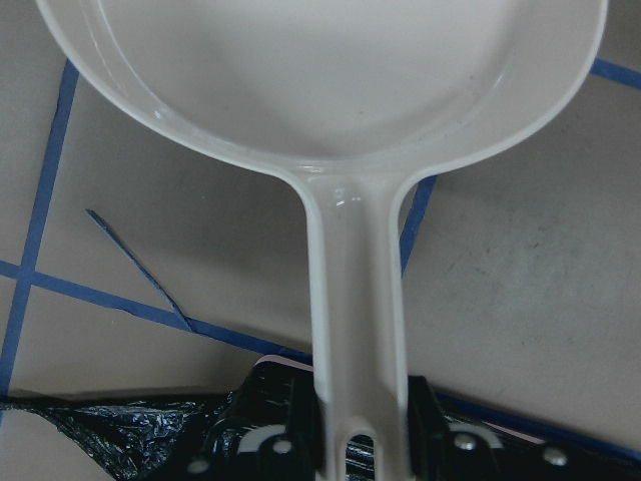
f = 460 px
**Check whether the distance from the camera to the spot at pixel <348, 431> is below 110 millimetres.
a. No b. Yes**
a.

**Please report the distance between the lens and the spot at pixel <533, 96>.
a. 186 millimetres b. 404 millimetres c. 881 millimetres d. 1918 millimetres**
a.

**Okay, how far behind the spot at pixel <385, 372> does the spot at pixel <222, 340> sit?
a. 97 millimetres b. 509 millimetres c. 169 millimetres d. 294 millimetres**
c.

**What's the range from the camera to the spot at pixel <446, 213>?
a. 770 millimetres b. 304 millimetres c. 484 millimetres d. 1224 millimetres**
b.

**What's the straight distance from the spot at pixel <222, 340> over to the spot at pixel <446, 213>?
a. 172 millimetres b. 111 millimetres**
a.

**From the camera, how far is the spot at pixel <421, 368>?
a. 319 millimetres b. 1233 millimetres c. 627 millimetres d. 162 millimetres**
a.

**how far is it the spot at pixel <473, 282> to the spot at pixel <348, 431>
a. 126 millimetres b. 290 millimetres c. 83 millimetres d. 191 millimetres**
d.

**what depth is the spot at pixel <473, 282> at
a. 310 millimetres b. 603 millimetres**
a.

